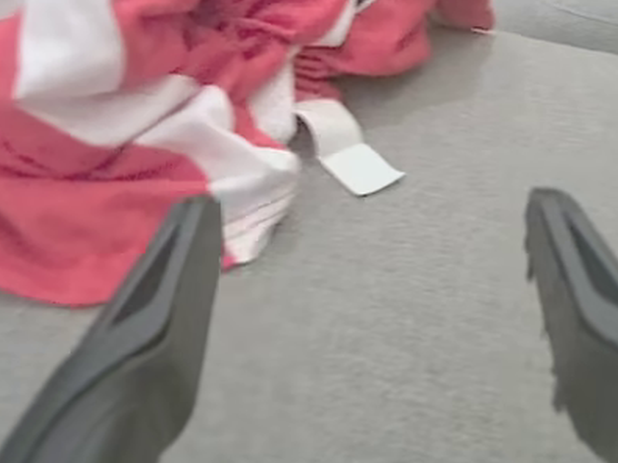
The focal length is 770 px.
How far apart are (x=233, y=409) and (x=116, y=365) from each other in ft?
0.535

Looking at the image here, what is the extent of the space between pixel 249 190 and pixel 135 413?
7.93 inches

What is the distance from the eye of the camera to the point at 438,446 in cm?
23.2

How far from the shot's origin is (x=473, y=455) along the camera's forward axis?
230 millimetres

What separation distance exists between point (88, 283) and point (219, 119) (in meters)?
0.073

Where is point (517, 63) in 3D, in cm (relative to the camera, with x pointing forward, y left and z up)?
(44.1, -12.4, 10.0)

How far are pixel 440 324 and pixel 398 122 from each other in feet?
0.427

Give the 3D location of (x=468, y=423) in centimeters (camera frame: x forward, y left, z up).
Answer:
(23.8, -4.9, -5.8)

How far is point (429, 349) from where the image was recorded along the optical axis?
10.12 inches

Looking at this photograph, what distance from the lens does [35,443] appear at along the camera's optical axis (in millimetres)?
73

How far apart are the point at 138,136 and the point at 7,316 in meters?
0.075

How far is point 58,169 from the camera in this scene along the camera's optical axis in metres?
0.286

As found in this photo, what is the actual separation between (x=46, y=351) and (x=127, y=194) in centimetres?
5.7

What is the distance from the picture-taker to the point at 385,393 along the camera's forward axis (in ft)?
0.804

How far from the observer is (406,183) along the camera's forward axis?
324 mm

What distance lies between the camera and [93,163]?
28.4 cm

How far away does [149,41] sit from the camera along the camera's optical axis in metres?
0.270

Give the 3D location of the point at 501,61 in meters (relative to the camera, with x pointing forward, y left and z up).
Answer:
(0.443, -0.115, 0.101)
